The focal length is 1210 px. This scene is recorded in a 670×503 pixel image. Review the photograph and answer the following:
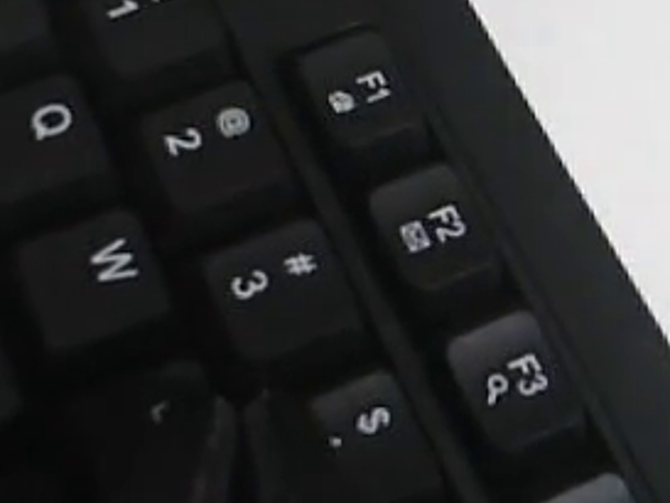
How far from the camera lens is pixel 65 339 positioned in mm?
130

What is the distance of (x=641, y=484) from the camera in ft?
0.441

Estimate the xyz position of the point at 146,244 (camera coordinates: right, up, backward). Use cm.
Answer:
(-2.1, 0.1, -13.5)

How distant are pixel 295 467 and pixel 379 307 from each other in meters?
0.041

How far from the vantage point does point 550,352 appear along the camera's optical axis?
13.6 centimetres

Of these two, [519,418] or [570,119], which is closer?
[519,418]

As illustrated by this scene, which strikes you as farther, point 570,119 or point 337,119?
point 570,119

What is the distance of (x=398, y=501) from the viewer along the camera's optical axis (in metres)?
0.129

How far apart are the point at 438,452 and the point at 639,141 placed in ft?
0.206

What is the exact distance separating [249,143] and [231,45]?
14mm

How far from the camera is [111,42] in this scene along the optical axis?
143 mm

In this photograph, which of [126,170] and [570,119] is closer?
[126,170]

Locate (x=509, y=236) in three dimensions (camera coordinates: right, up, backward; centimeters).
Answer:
(2.0, 0.2, -14.3)

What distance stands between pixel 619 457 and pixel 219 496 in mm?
57

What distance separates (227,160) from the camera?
5.50 inches

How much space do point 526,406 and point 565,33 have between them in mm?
66

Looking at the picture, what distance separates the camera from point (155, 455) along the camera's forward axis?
0.101 m

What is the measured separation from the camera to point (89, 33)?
0.144 meters

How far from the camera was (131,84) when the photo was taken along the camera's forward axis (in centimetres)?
14.2

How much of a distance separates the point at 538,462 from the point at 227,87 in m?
0.055

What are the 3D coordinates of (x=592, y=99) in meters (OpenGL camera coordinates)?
(0.036, 0.022, -0.175)
